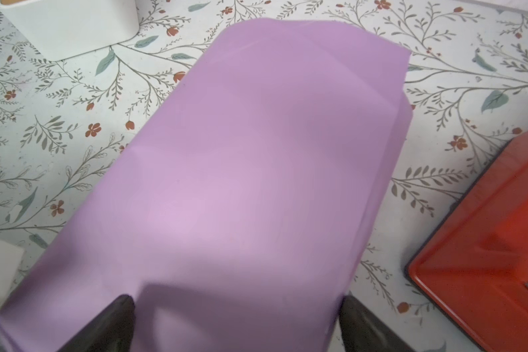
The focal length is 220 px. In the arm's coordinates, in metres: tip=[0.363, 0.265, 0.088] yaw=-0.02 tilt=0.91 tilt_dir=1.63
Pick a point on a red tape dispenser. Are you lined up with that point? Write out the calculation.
Red tape dispenser: at (484, 267)
Spot straight below the gripper: (247, 304)
Error right in the image ~ 0.122 m
Error up in the image ~ 0.017 m
Image right, in the arm's axes = (cos(yaw), sin(yaw)) = (cos(-0.02), sin(-0.02)) = (1.000, -0.020)
Image up, in the arm's axes = (-sin(yaw), cos(yaw)) = (0.020, 1.000)
Move = error right * image right + error up * image up = 0.122 * (1.000, -0.020) + 0.017 * (0.020, 1.000) = (0.122, 0.015) m
Target = tip + move = (0.363, 0.265) + (0.122, 0.015) = (0.485, 0.280) m
Length of the move = sqrt(0.122**2 + 0.015**2) = 0.123 m
Lined up (within 0.02 m)? 0.123 >= 0.02, so no
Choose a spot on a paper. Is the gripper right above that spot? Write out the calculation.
Paper: at (223, 224)
Spot straight below the gripper: (247, 304)
Error right in the image ~ -0.007 m
Error up in the image ~ 0.033 m
Image right, in the arm's axes = (cos(yaw), sin(yaw)) = (cos(-0.02), sin(-0.02)) = (1.000, -0.020)
Image up, in the arm's axes = (-sin(yaw), cos(yaw)) = (0.020, 1.000)
Move = error right * image right + error up * image up = -0.007 * (1.000, -0.020) + 0.033 * (0.020, 1.000) = (-0.006, 0.033) m
Target = tip + move = (0.363, 0.265) + (-0.006, 0.033) = (0.357, 0.298) m
Length of the move = sqrt((-0.006)**2 + 0.033**2) = 0.034 m
Lined up (within 0.02 m)? 0.034 >= 0.02, so no
